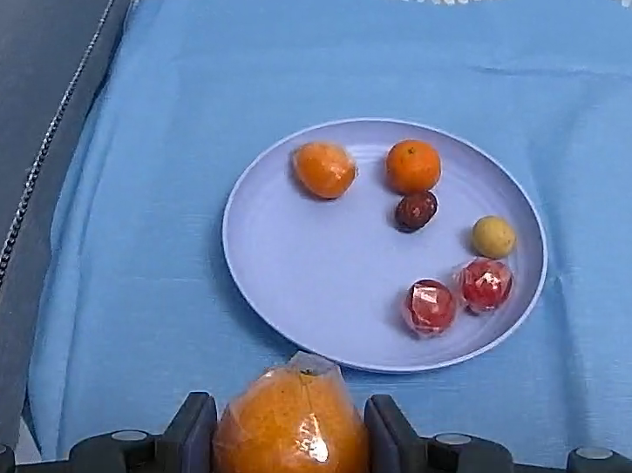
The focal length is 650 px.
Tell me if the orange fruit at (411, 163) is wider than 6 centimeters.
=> No
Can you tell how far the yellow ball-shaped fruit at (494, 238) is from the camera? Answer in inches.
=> 15.3 inches
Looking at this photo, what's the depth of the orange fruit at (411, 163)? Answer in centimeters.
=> 42.0 centimeters
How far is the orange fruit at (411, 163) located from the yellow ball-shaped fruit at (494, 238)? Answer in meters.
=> 0.075 meters
